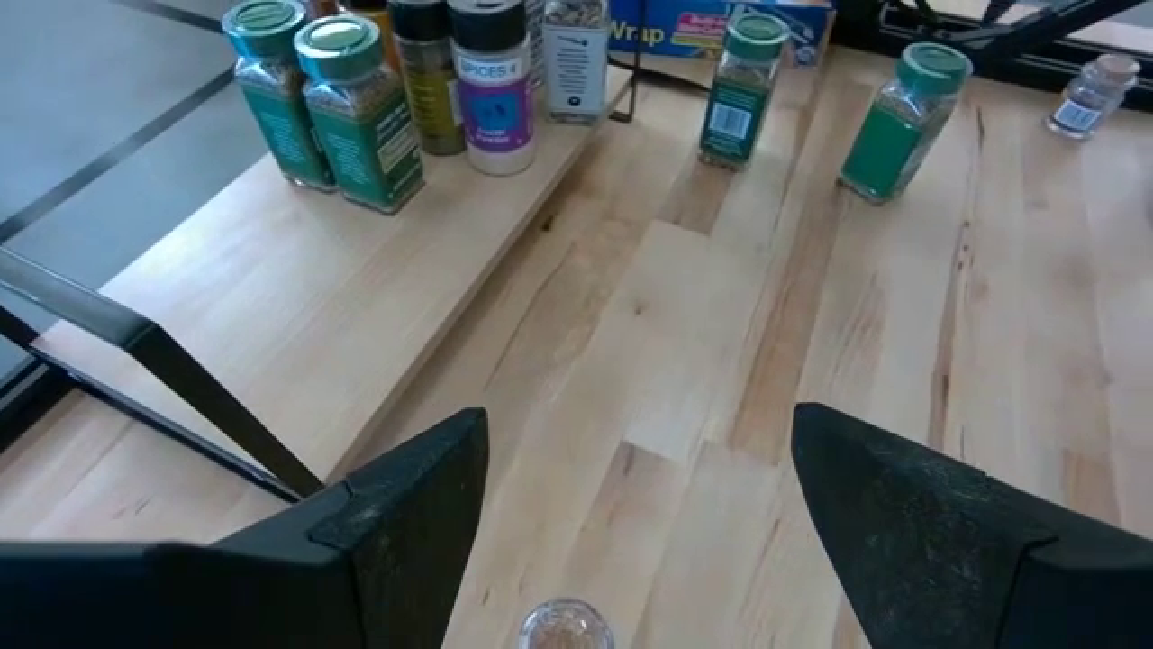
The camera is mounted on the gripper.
Which is closer: the green-labelled jar near [914, 101], the green lid near [337, 42]? The green lid
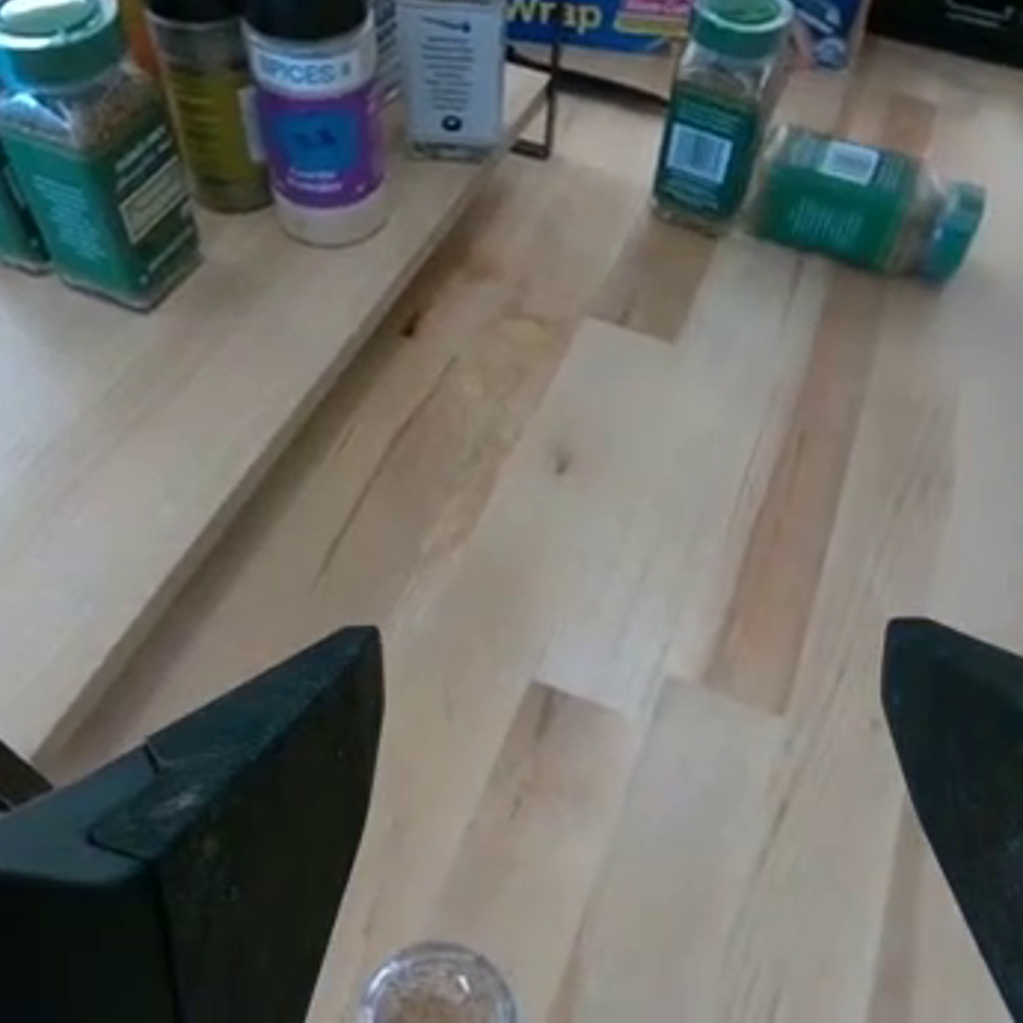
Which is closer: the green-labelled jar near [855, 203], the green lid near [48, 34]? The green lid
